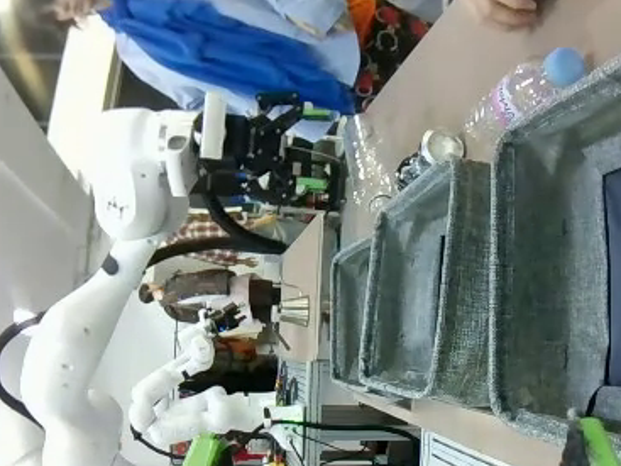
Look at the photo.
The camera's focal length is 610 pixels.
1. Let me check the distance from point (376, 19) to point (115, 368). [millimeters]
5182
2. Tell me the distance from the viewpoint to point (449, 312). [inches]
19.1
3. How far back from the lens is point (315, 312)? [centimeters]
238.7
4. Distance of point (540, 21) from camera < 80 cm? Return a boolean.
true
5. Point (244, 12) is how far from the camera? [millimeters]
1310
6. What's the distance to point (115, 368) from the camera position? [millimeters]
5750
